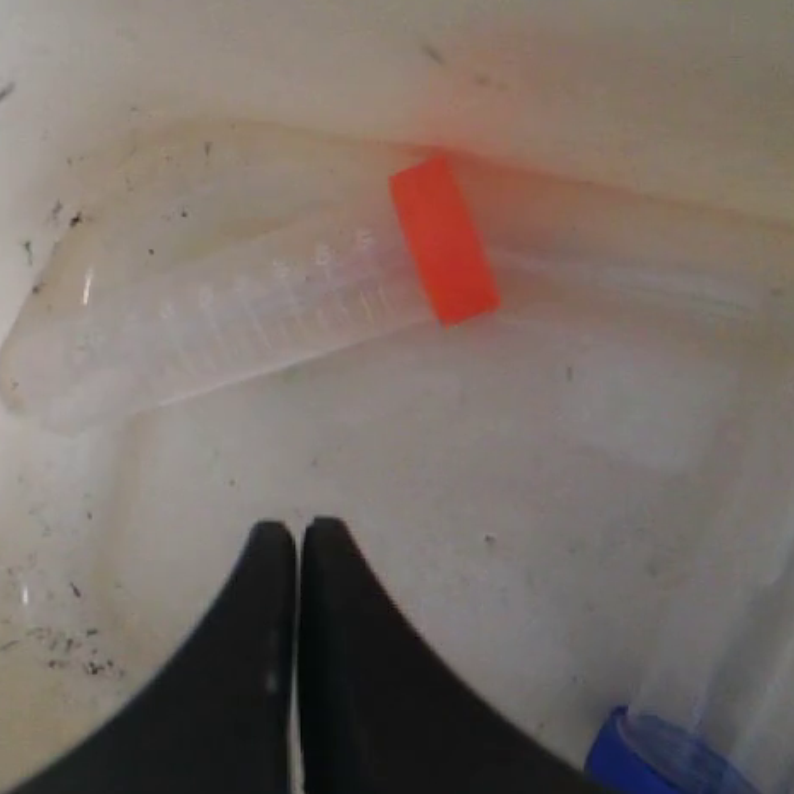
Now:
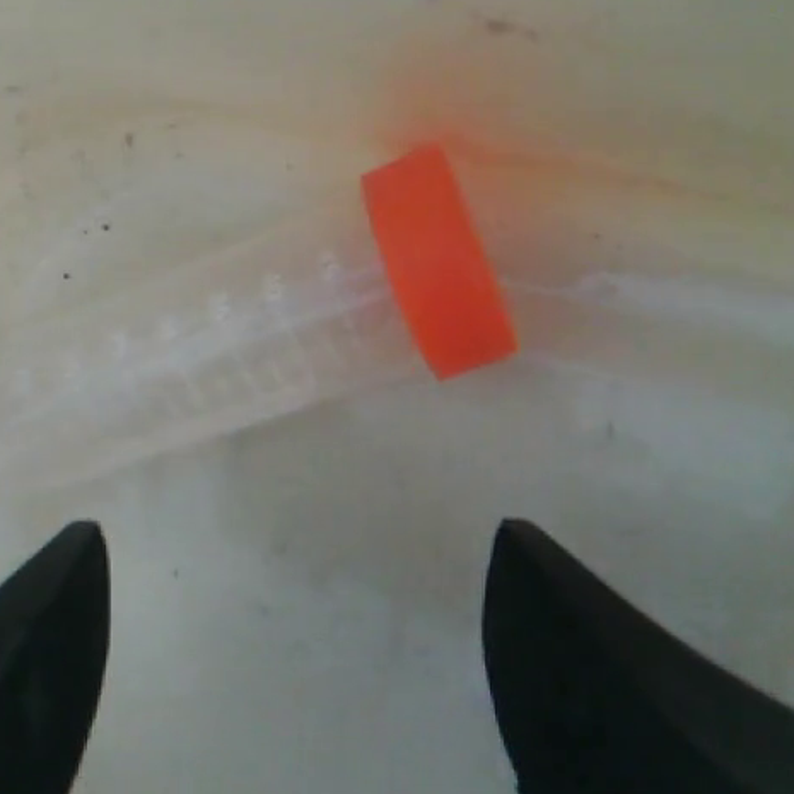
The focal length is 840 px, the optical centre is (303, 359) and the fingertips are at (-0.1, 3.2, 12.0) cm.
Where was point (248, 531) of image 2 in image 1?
[294, 446]
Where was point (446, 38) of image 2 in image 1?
[449, 83]
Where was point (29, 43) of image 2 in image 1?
[146, 75]
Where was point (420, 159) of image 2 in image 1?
[432, 166]
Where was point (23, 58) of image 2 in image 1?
[139, 86]
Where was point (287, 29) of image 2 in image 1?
[335, 70]
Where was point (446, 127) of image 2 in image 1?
[450, 143]
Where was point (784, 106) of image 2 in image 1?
[699, 137]
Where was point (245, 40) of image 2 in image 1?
[302, 76]
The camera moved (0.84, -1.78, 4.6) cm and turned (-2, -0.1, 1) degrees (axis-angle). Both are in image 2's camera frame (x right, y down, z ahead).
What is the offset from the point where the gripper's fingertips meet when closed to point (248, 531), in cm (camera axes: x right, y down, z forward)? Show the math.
Same point in image 1: (294, 446)
Lens distortion: small
With the camera's turn undone = (294, 446) rotated by (2, 0.1, -1) degrees = (297, 417)
Shift in y = 417 - 531 = -114 px
Pixels from centre = 417 - 359 = 58 px
Depth = (focal length · move down - pixels from centre · move ahead) / shift = (840 · (-1.78) - 58 · 4.6) / (-114) = (-1495.2 - 266.8) / (-114) = -1762 / (-114) = 15.5 cm
Right of the camera = (x - centre x) · depth / focal length = (248 - 303) · 15.5 / 840 = -1.0 cm
Down from the camera = (y - centre y) · depth / focal length = (531 - 359) · 15.5 / 840 = 3.2 cm
Offset = (right, down, depth) - fingertips = (-1.0, 3.2, 15.5) - (-0.1, 3.2, 12.0) = (-0.9, 0.0, 3.5) cm
Would closing now pinch that exact spot? no
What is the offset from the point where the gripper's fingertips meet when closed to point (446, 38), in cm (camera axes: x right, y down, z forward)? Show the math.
Same point in image 1: (449, 83)
Lens distortion: small
With the camera's turn undone = (449, 83) rotated by (2, 0.1, -1) degrees = (447, 47)
Shift in y = 47 - 38 = 9 px, too small to triangulate
Depth ≈ 12.9 cm
Right of the camera = (x - centre x) · depth / focal length = (446 - 303) · 12.9 / 840 = 2.2 cm
Down from the camera = (y - centre y) · depth / focal length = (38 - 359) · 12.9 / 840 = -4.9 cm
Offset = (right, down, depth) - fingertips = (2.2, -4.9, 12.9) - (-0.1, 3.2, 12.0) = (2.3, -8.1, 0.9) cm
Would closing now pinch that exact spot? no
